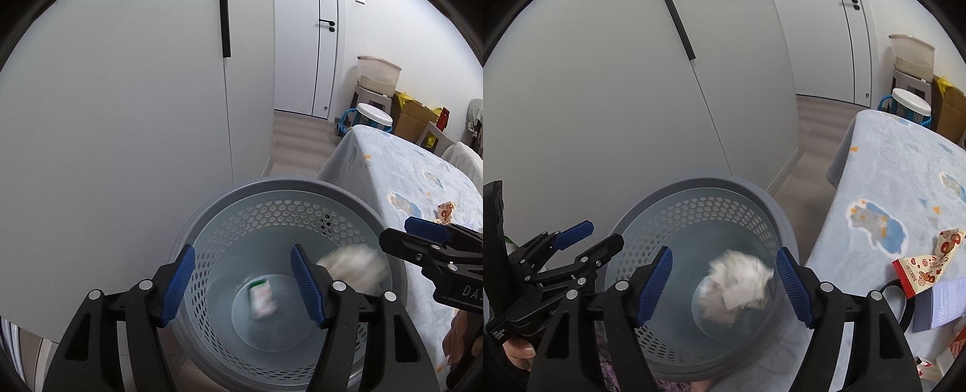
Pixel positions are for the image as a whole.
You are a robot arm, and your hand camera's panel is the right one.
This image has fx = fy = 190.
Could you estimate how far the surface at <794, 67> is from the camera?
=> about 129.5 cm
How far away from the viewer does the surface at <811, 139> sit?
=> about 101.2 cm
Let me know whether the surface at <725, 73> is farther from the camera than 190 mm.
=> yes
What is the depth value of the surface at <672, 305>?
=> about 33.8 cm
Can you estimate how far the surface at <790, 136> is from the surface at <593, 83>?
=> about 80.2 cm
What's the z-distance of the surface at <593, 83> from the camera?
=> about 20.2 cm
